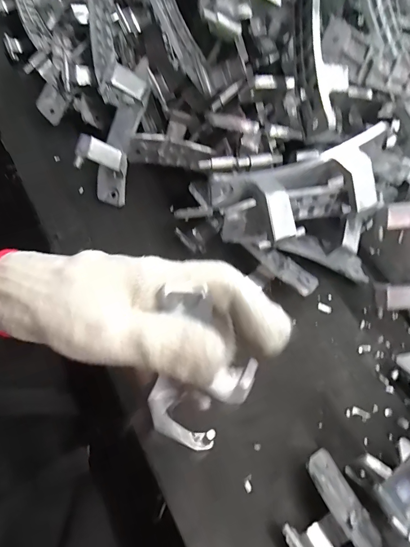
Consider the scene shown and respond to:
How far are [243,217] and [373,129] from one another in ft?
0.417

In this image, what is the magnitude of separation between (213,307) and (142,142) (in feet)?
0.686

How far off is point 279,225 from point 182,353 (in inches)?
5.45

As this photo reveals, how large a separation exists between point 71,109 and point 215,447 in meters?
0.379

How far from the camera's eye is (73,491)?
0.376 m

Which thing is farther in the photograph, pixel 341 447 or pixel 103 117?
pixel 103 117

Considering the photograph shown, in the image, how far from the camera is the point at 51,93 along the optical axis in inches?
13.88

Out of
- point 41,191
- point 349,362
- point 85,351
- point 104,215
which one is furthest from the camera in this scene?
point 41,191

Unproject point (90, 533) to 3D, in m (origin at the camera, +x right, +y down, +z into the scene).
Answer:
(-0.124, 0.277, 0.380)

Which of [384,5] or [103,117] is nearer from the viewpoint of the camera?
[384,5]

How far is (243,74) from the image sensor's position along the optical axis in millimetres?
299

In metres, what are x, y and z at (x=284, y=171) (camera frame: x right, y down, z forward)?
(0.061, -0.081, 0.274)

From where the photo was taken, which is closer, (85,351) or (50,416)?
(85,351)

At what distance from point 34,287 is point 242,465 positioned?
0.711 ft

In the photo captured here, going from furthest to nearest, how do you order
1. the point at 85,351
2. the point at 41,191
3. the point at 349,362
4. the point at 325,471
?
the point at 41,191
the point at 349,362
the point at 325,471
the point at 85,351

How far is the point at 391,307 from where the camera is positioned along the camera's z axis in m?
0.317

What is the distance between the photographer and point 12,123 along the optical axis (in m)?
0.414

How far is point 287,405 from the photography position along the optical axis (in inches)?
12.05

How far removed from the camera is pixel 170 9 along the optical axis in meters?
0.316

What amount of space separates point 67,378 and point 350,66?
1.301ft

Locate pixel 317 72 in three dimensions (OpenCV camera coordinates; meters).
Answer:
(0.077, -0.140, 0.241)

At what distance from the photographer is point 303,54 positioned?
0.830ft

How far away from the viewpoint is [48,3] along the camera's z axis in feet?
1.038
